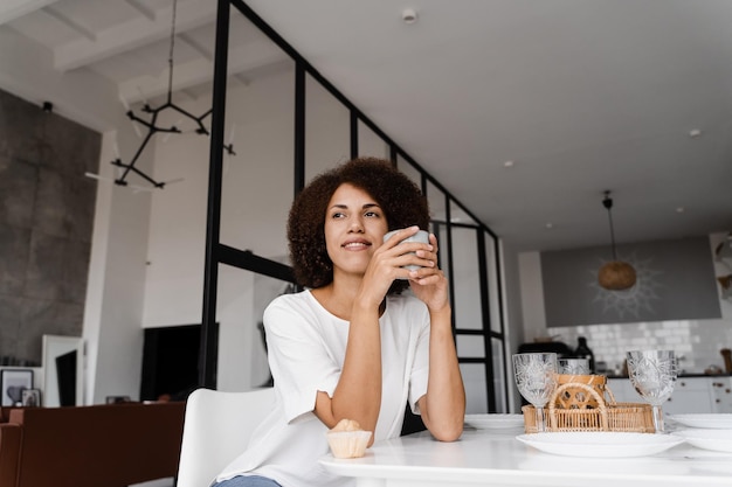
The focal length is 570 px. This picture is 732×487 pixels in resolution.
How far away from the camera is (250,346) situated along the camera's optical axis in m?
2.67

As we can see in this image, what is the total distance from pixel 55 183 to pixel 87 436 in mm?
3808

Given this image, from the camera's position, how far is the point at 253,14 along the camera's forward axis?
280 cm

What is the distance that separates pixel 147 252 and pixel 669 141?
5448mm

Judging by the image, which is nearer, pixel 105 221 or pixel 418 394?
pixel 418 394

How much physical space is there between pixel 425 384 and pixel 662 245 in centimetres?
703

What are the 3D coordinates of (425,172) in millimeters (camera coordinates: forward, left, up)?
(4883, -509, 615)

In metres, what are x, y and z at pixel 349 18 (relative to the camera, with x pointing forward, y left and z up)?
(2.87, 0.09, 1.14)

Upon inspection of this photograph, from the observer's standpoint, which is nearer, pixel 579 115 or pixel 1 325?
pixel 579 115

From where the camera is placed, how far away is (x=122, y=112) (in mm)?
6352

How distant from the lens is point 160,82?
5848 millimetres

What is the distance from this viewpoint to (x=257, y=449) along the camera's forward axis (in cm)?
110

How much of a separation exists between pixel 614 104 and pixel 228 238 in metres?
2.77

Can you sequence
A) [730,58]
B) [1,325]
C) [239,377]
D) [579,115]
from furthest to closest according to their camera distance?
[1,325]
[579,115]
[730,58]
[239,377]

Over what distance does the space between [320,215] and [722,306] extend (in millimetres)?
7074

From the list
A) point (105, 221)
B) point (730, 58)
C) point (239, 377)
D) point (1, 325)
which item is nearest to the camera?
point (239, 377)

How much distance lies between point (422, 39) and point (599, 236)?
4946 millimetres

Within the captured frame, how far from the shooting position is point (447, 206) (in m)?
5.45

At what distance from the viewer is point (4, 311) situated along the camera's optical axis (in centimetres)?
516

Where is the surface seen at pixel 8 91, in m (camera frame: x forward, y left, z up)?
(5.34, 3.37, 1.43)

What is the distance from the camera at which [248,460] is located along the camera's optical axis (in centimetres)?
108

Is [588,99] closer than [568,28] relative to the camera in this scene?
No

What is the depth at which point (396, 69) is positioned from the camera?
3.33 meters
